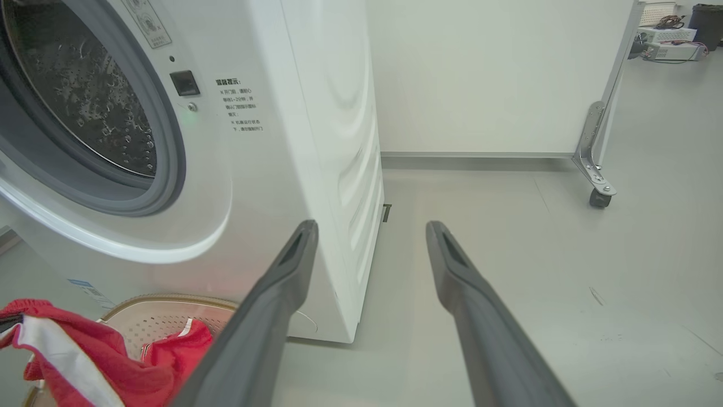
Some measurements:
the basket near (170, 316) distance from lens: 51.7cm
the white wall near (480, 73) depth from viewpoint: 75.8cm
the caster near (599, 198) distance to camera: 73.2cm
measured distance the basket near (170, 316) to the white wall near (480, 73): 94.5cm
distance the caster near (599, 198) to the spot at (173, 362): 104.3cm
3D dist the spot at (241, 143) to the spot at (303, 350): 43.3cm
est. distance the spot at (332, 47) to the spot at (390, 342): 50.9cm
